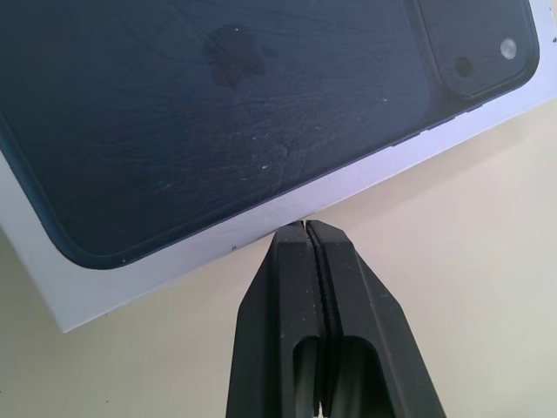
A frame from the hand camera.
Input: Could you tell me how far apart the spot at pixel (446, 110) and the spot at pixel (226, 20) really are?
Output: approx. 2.8in
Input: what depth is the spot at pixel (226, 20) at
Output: approx. 3.5in
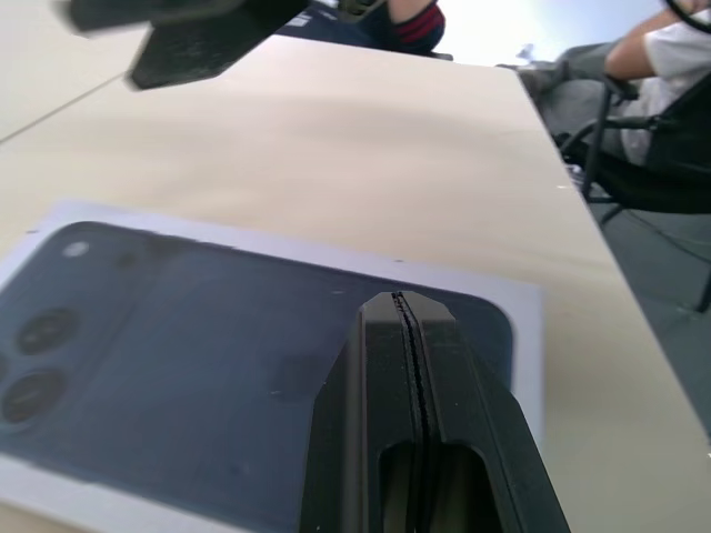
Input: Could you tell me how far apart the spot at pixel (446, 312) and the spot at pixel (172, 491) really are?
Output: approx. 4.0in
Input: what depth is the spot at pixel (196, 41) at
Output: approx. 4.9in
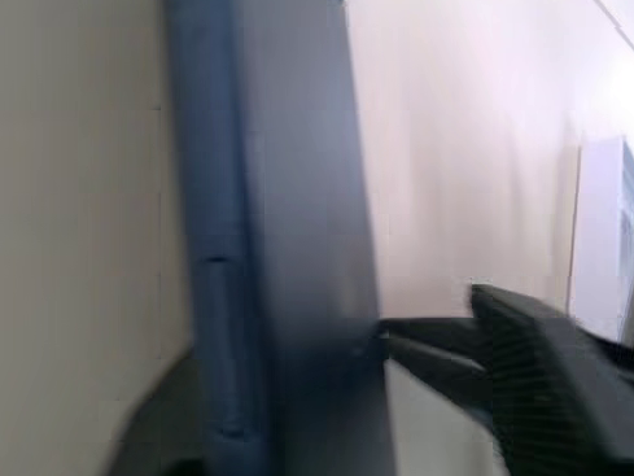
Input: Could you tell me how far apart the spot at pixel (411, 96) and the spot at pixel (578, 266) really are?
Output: approx. 5.2in
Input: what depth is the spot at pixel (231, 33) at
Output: approx. 2.5in
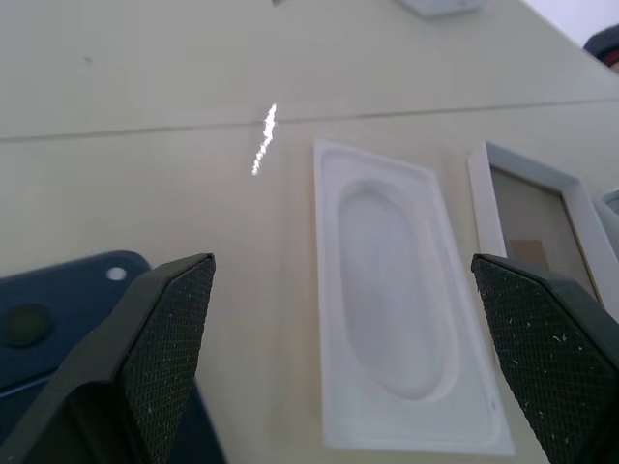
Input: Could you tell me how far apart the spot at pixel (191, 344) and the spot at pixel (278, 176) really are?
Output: approx. 6.2in
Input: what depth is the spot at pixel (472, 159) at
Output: approx. 12.0in
